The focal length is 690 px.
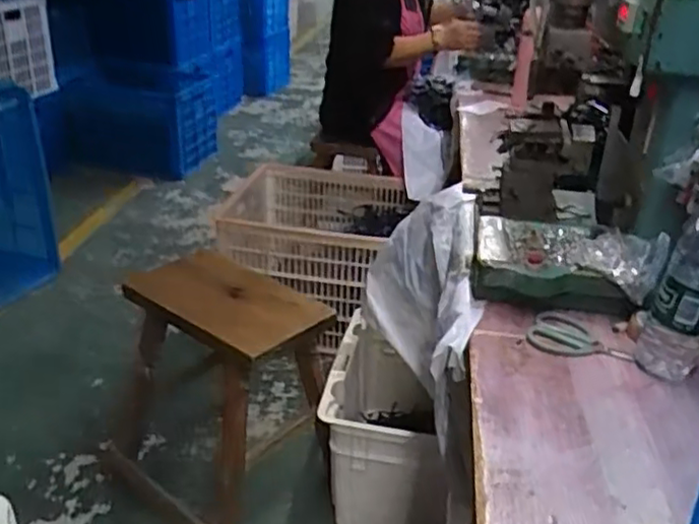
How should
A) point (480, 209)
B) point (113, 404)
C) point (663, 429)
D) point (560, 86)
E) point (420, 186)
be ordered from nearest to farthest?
point (663, 429) < point (560, 86) < point (480, 209) < point (113, 404) < point (420, 186)

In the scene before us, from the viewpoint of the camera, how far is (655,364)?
2.634ft

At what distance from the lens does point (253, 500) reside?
58.55 inches

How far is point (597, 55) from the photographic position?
103.8 centimetres

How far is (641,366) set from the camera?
802 mm

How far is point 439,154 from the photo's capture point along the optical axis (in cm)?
211.2

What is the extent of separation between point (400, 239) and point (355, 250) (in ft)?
1.553

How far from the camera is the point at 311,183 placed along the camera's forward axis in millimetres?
2256

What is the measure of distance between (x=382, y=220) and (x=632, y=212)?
135.7cm

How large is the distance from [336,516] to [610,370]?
0.842 metres

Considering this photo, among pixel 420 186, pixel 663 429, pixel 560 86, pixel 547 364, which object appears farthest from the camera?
pixel 420 186

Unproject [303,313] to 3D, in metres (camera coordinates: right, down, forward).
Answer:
(-0.084, 0.094, 1.262)

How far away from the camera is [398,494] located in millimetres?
1382

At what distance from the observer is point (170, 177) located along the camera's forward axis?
2.833 m

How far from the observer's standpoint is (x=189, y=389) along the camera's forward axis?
68.45 inches

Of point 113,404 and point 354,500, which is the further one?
point 113,404

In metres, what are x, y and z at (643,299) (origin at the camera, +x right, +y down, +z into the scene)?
(0.358, 0.045, 0.828)

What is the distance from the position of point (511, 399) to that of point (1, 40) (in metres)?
2.460

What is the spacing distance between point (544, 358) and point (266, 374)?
124.5cm

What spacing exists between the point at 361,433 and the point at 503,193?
21.98 inches

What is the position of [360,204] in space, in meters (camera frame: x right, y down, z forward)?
(0.036, -0.194, 2.318)

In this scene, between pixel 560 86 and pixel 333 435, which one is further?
pixel 333 435
